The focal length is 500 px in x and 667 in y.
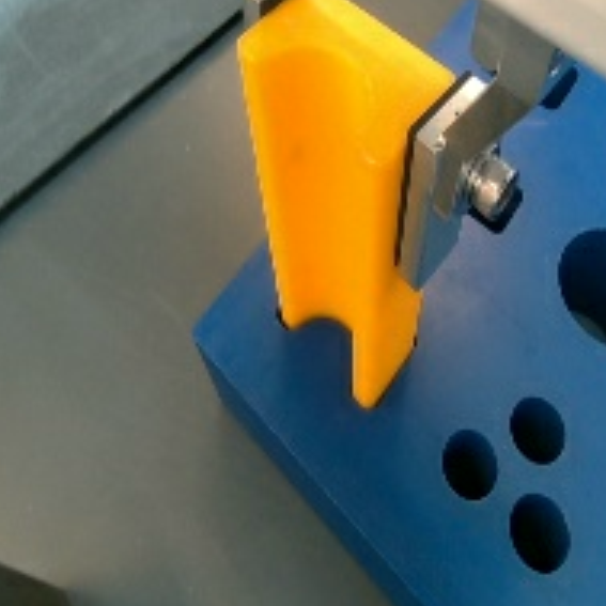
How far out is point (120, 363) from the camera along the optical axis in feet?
0.860

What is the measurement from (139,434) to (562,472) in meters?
0.185

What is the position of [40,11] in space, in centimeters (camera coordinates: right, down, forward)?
(-16.2, -13.5, 31.0)

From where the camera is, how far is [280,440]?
0.609ft

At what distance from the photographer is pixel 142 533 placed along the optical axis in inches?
8.98

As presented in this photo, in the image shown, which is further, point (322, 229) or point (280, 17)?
point (322, 229)

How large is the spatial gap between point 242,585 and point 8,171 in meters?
0.231

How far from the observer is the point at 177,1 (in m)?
0.342

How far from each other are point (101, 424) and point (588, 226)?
0.768 ft

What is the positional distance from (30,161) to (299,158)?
0.236 m

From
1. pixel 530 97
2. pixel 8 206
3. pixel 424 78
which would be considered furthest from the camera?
pixel 8 206

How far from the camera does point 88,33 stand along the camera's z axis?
0.321 metres

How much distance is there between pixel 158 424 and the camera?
24.7 centimetres

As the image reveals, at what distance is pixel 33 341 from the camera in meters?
0.274

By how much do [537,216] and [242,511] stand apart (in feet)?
0.529

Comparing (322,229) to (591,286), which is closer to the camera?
(322,229)

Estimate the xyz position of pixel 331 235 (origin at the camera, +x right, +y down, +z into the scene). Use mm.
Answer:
(10, -17, 168)

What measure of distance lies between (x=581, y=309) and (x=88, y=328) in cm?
25.5

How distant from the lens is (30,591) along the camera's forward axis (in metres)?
0.194

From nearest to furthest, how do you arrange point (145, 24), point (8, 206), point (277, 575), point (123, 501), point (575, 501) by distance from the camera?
point (575, 501) < point (277, 575) < point (123, 501) < point (8, 206) < point (145, 24)

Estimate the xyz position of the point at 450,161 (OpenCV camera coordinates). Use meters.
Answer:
(0.032, -0.023, 0.106)

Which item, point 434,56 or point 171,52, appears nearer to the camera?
point 434,56

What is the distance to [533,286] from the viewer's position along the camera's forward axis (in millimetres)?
196
